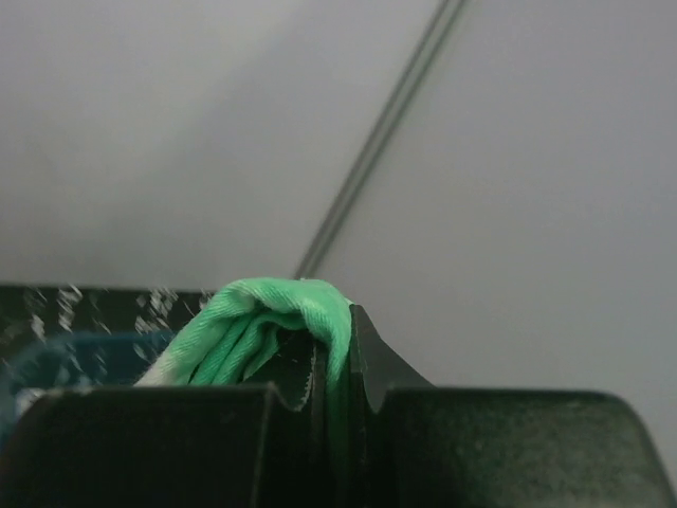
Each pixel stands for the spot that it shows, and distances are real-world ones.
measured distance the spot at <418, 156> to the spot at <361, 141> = 117 mm
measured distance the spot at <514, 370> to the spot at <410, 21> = 491 mm
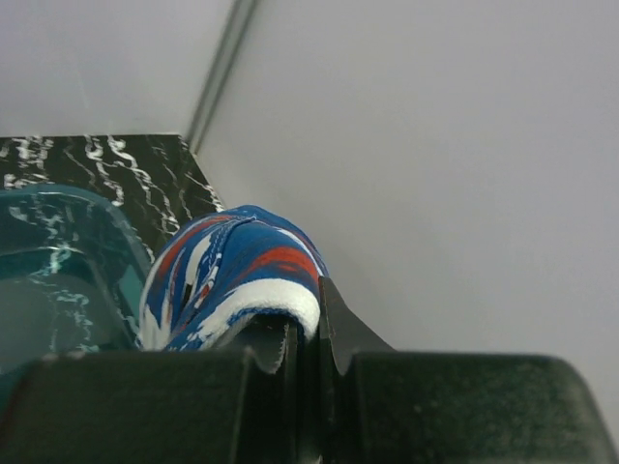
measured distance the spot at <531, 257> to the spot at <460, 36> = 223 mm
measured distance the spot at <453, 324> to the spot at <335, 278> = 171 mm
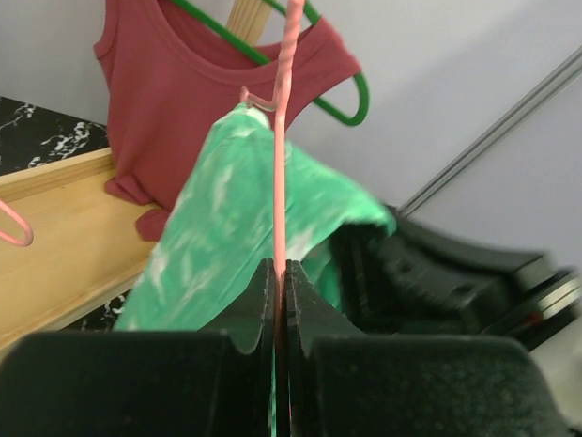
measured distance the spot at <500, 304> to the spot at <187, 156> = 507 mm
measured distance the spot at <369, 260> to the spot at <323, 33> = 309 mm
